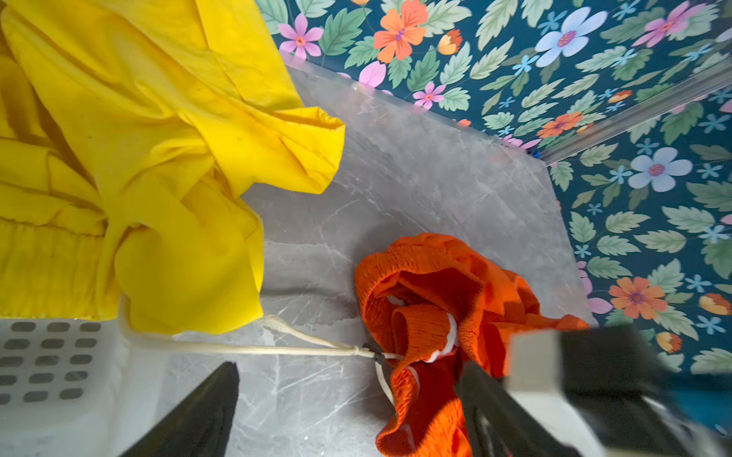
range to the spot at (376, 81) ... 426 millimetres
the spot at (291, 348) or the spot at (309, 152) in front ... The spot at (309, 152)
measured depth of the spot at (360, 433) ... 256 millimetres
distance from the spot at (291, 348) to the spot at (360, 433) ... 109 millimetres
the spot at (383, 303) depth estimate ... 291 millimetres
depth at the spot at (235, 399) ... 93 millimetres
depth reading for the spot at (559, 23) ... 372 millimetres
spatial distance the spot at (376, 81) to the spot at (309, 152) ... 324 millimetres
